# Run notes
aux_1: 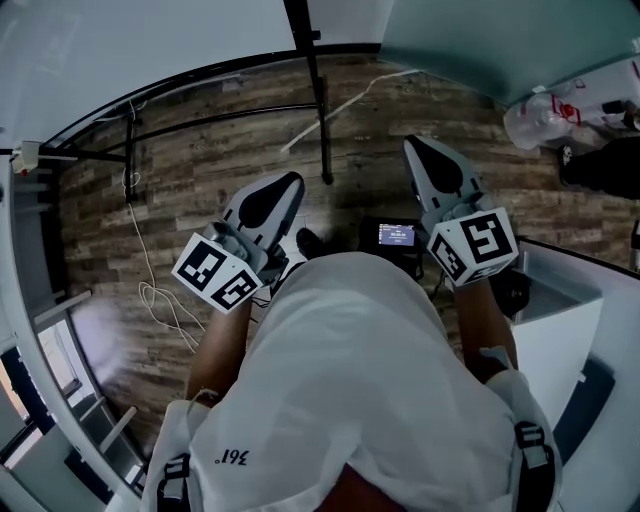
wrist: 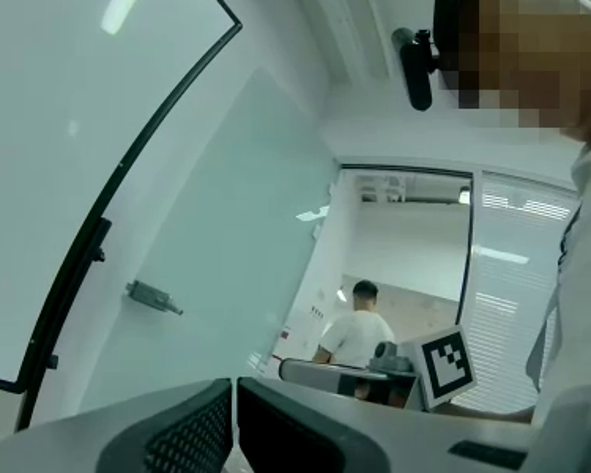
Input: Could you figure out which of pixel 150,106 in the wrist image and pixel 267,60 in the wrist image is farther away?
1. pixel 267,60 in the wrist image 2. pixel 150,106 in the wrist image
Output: 1. pixel 267,60 in the wrist image
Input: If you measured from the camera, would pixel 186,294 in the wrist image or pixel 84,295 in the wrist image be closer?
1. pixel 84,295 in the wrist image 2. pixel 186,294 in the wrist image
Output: 1. pixel 84,295 in the wrist image
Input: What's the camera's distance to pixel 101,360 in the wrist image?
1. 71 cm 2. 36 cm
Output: 1. 71 cm
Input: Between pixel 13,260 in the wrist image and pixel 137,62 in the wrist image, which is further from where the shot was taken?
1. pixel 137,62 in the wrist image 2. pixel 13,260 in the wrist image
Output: 1. pixel 137,62 in the wrist image
